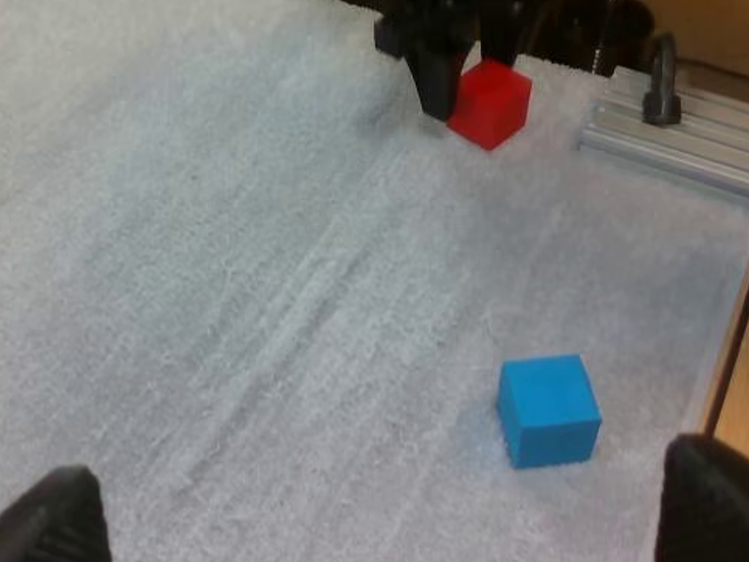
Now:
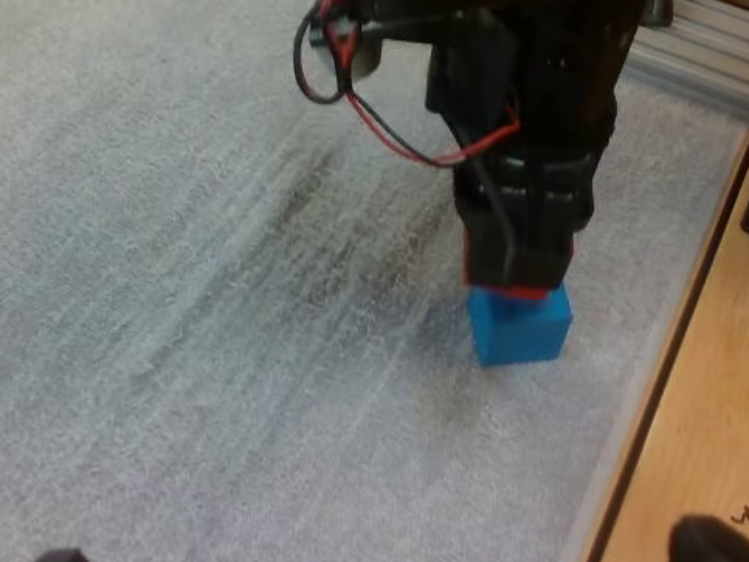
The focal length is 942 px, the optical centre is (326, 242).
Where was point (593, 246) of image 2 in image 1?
[617, 345]
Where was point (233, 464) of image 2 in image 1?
out of view
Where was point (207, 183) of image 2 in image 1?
[238, 296]
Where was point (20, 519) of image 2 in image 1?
out of view
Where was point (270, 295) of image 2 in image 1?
[304, 405]
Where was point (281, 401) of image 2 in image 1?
[318, 511]
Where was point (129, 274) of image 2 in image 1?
[167, 388]
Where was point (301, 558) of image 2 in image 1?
out of view
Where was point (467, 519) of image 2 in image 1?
out of view
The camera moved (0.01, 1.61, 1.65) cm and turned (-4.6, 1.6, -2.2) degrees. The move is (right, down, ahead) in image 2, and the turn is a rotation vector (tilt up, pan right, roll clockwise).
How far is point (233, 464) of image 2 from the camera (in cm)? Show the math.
Match in image 1: out of view, so can't triangulate
Depth ≈ 40.6 cm
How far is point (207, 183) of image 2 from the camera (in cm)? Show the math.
Match in image 1: (238, 296)
Lens distortion: small
Corrected for the turn = (238, 296) rotated by (4.6, -1.6, 2.2) degrees = (211, 216)
Shift in y = 216 − 183 = 33 px
Pixels from centre = 216 − 242 = -26 px
Depth = (focal length × move down − pixels from centre × move ahead) / shift = (942 × 1.61 − (-26) × 1.65) / 33 = (1516.62 − (-42.9)) / 33 = 1559.52 / 33 = 47.3 cm
